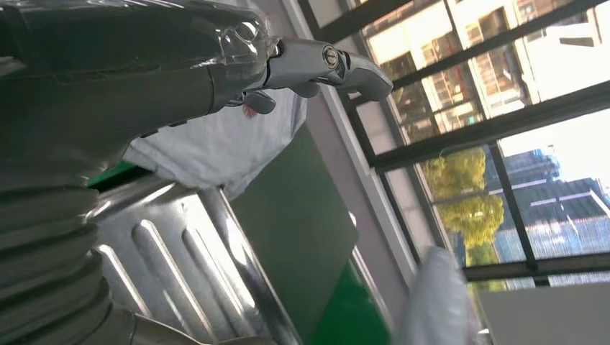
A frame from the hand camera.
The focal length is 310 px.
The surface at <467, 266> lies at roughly 307.3 cm from the camera.
